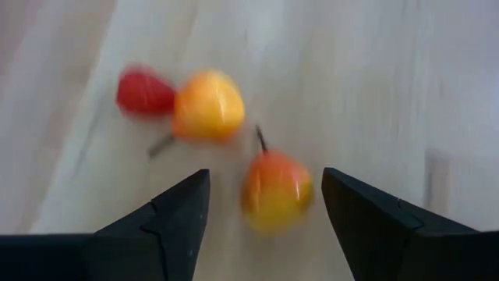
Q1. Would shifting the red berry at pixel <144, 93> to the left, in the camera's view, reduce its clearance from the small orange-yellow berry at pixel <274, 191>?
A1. no

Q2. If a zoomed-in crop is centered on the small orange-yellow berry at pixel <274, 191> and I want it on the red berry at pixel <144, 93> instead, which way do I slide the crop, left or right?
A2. left

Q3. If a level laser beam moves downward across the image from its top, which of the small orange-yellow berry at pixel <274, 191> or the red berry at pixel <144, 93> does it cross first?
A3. the red berry

